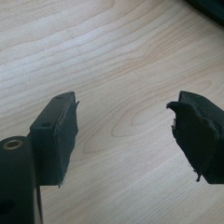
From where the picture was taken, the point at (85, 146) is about 7.1 inches away.
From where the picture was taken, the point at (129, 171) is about 7.3 inches away.
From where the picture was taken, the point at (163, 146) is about 7.7 inches away.
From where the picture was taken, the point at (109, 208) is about 6.9 inches away.
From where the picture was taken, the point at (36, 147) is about 3.1 inches away.
